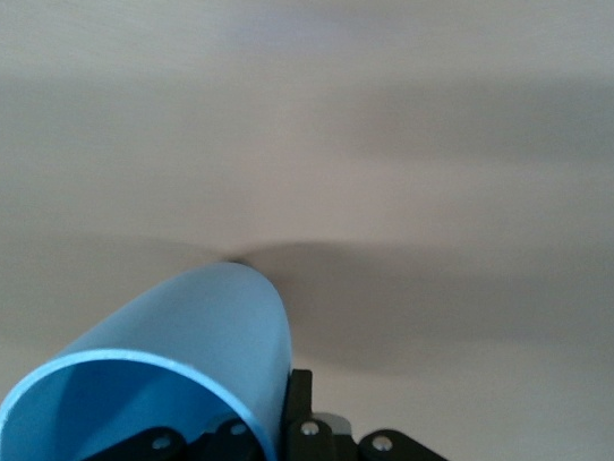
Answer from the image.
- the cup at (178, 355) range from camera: 11.1cm.
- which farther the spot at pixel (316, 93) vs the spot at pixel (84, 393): The spot at pixel (316, 93).
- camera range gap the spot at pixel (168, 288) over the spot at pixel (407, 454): 5.7cm.
